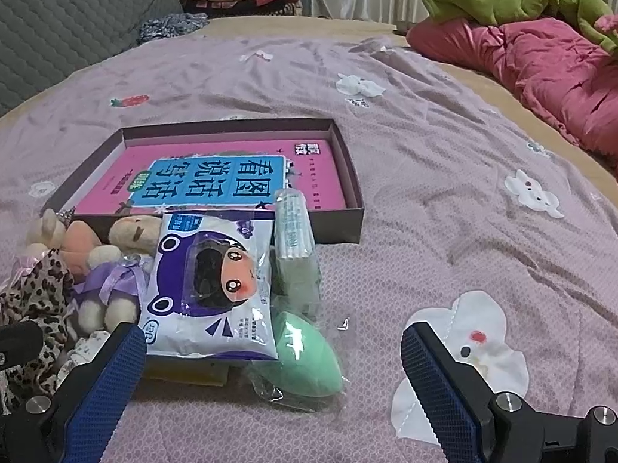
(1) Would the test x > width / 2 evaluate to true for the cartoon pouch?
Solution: no
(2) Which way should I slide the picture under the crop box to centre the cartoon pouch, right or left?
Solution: right
